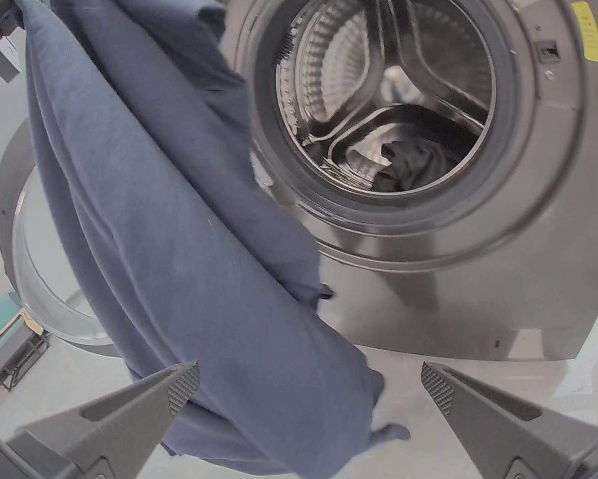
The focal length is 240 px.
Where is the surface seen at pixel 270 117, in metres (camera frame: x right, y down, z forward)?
(-0.042, -0.179, 0.326)

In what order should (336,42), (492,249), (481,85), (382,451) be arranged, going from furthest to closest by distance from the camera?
1. (336,42)
2. (481,85)
3. (382,451)
4. (492,249)

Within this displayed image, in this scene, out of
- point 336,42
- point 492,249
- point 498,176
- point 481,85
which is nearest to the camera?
point 498,176

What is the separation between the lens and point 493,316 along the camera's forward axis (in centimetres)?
27.5

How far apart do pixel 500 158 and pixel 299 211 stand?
0.897 ft

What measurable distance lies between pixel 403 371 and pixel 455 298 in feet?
0.686

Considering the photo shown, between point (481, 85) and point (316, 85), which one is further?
point (316, 85)

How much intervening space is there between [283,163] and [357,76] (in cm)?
30.6

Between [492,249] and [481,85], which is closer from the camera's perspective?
[492,249]

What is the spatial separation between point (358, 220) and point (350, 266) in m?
0.084

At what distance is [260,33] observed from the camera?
0.745 feet

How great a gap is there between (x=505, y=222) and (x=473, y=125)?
0.305 m

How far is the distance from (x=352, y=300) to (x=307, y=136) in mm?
432

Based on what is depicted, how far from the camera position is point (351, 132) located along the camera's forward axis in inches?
21.08

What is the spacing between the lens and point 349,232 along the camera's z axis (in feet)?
1.117

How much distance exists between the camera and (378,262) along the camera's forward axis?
0.336 metres

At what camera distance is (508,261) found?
22.6cm

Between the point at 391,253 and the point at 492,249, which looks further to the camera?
the point at 391,253

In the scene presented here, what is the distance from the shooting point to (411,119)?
44.1cm

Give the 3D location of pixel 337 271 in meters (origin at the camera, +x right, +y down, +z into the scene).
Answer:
(0.063, 0.053, 0.385)

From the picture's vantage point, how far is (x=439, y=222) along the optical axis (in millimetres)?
255

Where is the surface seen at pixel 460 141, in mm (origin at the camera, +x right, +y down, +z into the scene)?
(331, -203, 409)

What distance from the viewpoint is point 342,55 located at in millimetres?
440
